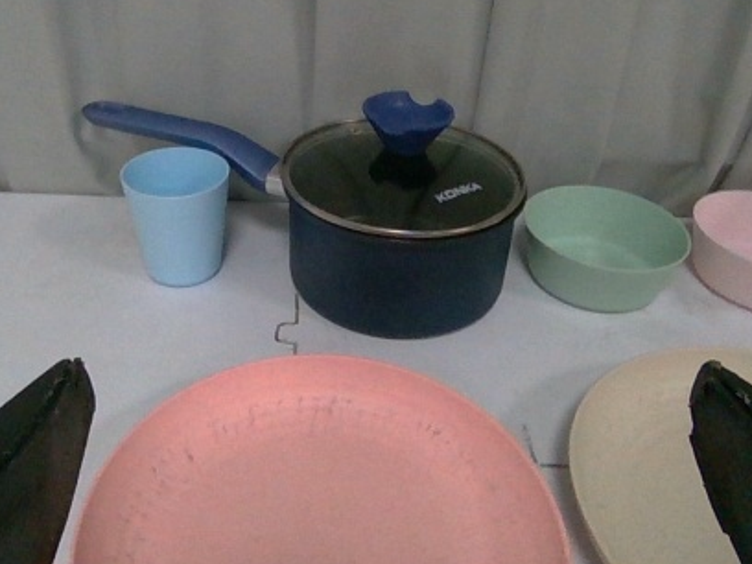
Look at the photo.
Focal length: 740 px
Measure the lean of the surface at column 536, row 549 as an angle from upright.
46 deg.
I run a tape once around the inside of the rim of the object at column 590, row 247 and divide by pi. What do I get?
11.3 cm.
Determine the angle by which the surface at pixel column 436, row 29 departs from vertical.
7 deg.
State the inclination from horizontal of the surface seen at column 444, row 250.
85 deg.
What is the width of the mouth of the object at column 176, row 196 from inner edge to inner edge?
6.5 cm.
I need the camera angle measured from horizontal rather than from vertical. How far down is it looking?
37 deg.
